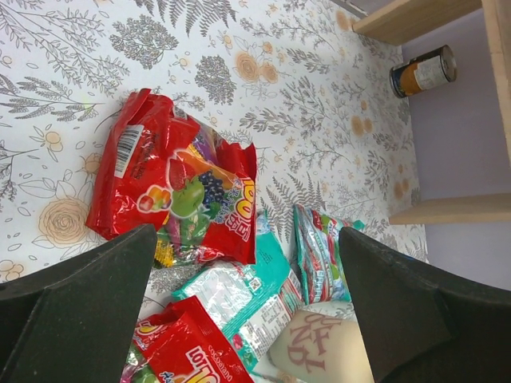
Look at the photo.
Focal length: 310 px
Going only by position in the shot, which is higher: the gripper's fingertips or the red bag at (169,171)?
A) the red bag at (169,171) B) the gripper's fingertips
A
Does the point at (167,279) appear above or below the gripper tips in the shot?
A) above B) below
B
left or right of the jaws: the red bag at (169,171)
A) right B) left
B
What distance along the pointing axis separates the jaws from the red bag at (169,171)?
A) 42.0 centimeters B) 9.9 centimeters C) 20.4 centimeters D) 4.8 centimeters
B
